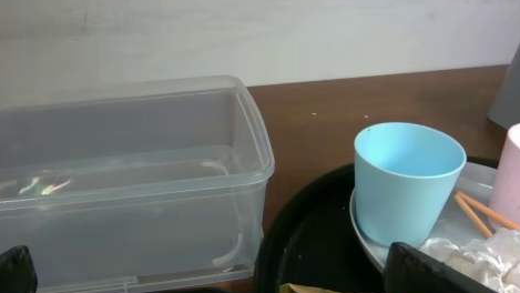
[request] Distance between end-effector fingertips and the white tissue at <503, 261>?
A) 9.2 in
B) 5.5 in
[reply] A) 9.2 in
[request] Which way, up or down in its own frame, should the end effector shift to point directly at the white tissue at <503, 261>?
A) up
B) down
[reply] B) down
